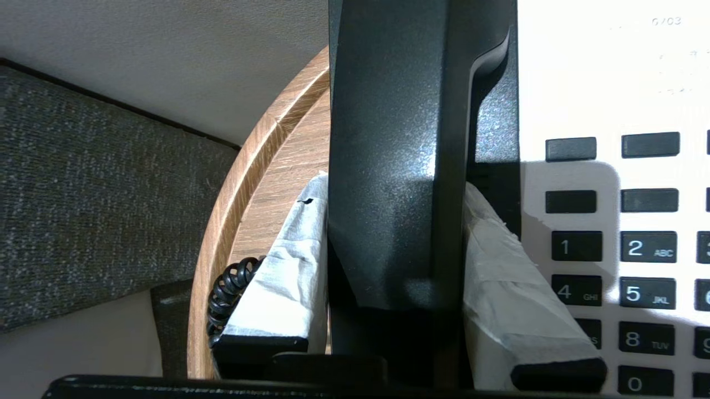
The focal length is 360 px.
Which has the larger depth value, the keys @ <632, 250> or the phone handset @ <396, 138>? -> The keys
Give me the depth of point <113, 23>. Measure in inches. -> About 12.6 inches
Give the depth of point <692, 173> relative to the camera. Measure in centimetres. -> About 10.9 centimetres
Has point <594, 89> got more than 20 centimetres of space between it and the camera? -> No
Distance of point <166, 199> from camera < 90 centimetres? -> Yes
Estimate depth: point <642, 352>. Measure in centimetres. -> About 11.6 centimetres
